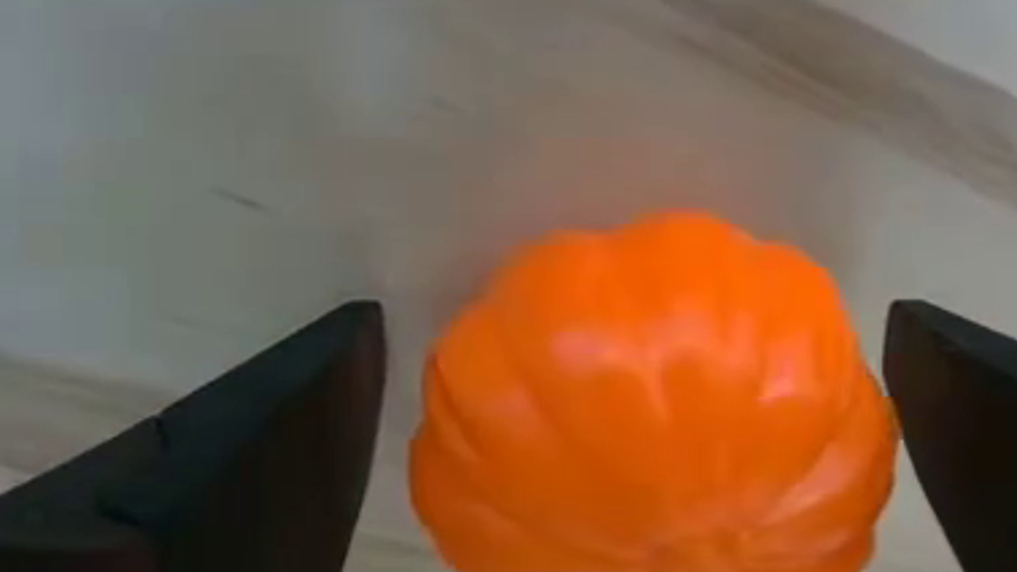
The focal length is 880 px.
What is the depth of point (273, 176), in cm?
10.1
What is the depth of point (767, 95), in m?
0.107
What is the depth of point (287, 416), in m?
0.076
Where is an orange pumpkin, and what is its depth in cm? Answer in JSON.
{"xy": [654, 443], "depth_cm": 7.8}
